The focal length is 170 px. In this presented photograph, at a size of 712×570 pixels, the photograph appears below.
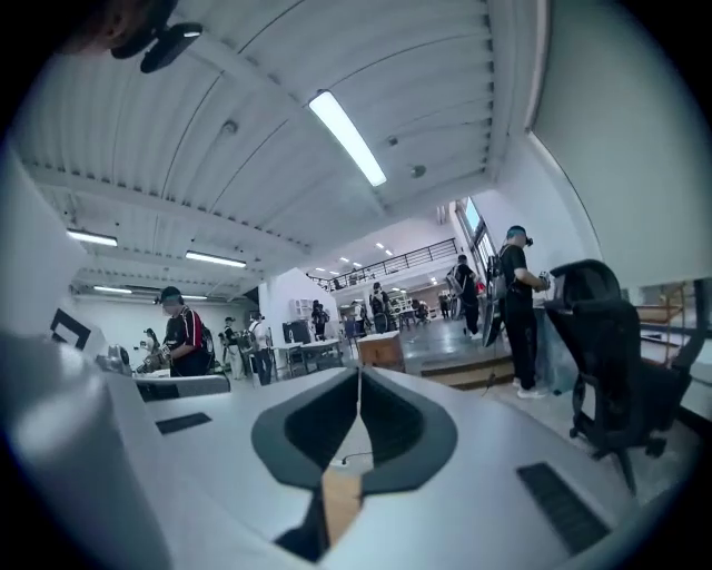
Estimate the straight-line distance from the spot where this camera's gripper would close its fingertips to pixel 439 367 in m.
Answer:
2.34

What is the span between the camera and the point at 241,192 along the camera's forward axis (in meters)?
1.65

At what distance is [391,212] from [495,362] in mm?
2664

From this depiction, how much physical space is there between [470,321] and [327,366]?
2769 millimetres

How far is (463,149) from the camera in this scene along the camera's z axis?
5.262ft

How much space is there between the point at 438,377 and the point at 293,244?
10.653 ft

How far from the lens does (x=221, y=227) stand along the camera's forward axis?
2015 millimetres

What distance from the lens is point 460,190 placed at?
7.088ft

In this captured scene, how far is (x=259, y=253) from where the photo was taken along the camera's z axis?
308.8 centimetres

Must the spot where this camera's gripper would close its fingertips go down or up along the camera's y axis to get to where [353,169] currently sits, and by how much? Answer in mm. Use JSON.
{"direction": "up", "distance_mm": 1462}

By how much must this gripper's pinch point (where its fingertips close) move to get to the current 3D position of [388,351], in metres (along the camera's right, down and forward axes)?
(0.439, 0.878, 2.201)

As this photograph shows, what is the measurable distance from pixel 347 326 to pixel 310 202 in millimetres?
2901

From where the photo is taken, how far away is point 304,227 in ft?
9.01

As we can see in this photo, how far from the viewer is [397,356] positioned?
2.27 meters

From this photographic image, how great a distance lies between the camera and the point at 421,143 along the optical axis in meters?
1.52

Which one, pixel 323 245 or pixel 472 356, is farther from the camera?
pixel 323 245

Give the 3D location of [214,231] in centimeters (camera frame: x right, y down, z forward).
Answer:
(-223.7, -85.9, 206.4)

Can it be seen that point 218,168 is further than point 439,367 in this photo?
No

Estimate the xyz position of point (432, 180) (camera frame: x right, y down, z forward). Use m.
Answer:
(1.110, -1.595, 2.181)

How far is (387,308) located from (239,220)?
3253 mm

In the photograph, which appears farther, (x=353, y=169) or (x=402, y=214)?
(x=402, y=214)

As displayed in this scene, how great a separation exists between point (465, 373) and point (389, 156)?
9.025 feet

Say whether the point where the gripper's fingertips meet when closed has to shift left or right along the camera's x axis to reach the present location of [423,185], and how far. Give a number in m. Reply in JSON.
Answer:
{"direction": "right", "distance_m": 0.993}

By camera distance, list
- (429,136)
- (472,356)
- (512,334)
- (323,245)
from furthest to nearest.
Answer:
(323,245) → (472,356) → (429,136) → (512,334)

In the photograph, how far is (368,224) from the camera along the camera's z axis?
9.406 ft

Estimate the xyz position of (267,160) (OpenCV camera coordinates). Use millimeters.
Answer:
(-949, -1310, 1388)

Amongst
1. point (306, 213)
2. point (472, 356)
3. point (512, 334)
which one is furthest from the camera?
point (306, 213)
